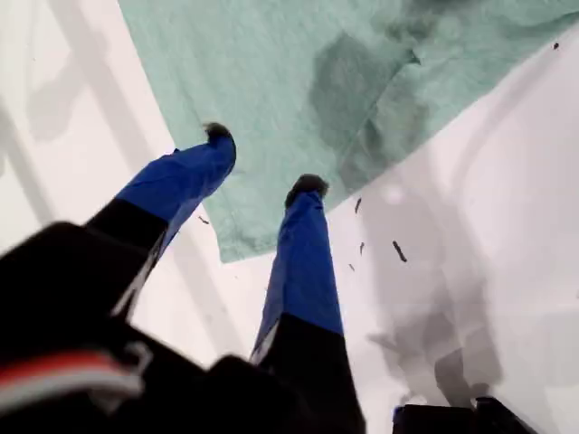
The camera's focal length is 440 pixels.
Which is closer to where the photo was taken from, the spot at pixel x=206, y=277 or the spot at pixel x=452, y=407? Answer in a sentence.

From the camera's viewpoint, the closer of the spot at pixel x=206, y=277 and the spot at pixel x=452, y=407 is the spot at pixel x=452, y=407.

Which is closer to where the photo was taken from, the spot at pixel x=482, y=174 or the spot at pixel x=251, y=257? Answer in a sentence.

From the camera's viewpoint, the closer of the spot at pixel x=482, y=174 and the spot at pixel x=251, y=257 is the spot at pixel x=482, y=174.

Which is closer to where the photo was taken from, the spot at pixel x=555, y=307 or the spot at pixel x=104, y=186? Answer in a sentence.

From the camera's viewpoint, the closer of the spot at pixel x=555, y=307 and the spot at pixel x=104, y=186 is the spot at pixel x=555, y=307.

